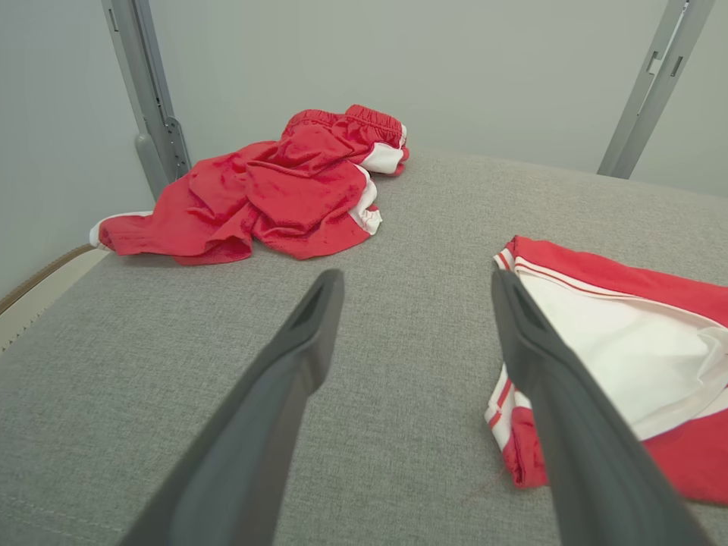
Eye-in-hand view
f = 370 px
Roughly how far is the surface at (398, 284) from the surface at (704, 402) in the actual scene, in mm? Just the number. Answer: 192
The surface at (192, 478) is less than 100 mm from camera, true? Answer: yep
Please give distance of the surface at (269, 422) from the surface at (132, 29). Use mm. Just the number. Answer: 891
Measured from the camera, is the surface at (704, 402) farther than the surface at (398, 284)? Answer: nope
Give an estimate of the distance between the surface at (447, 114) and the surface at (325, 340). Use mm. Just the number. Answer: 763
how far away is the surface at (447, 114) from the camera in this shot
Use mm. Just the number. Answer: 743
